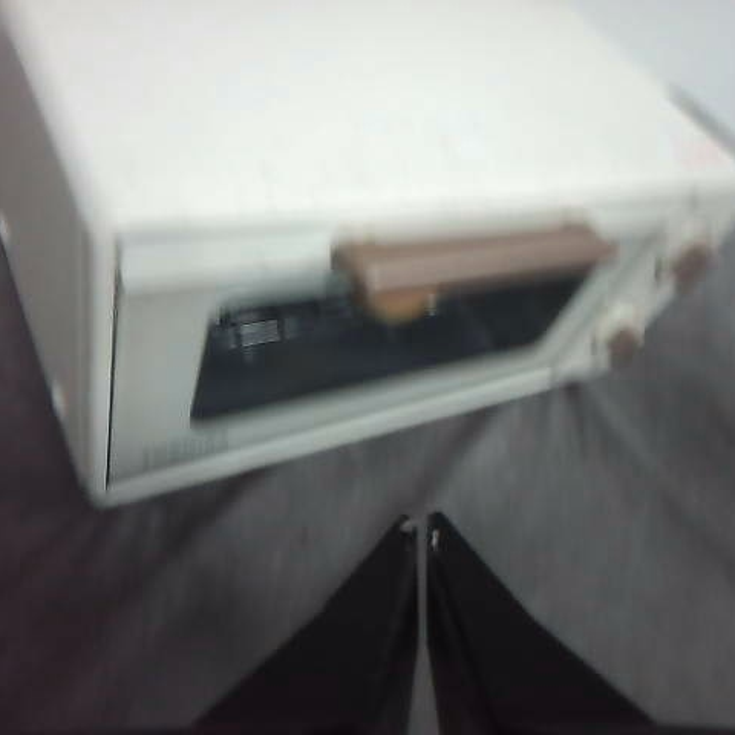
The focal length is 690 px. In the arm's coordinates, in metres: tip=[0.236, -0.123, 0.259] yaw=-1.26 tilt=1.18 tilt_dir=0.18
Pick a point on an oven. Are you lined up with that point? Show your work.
Oven: at (380, 138)
Spot straight below the gripper: below the image
Error right in the image ≈ -0.010 m
Error up in the image ≈ 0.190 m
Image right, in the arm's axes = (cos(yaw), sin(yaw)) = (cos(-1.26), sin(-1.26)) = (0.306, -0.952)
Image up, in the arm's axes = (-sin(yaw), cos(yaw)) = (0.952, 0.306)
Move = error right × image right + error up × image up = -0.010 × (0.306, -0.952) + 0.190 × (0.952, 0.306) = (0.178, 0.068) m
Goal = tip + move = (0.236, -0.123) + (0.178, 0.068) = (0.414, -0.055) m
Distance to move = √(0.178² + 0.068²) = 0.191 m
Lined up (within 0.02 m)? 0.191 ≥ 0.02, so no
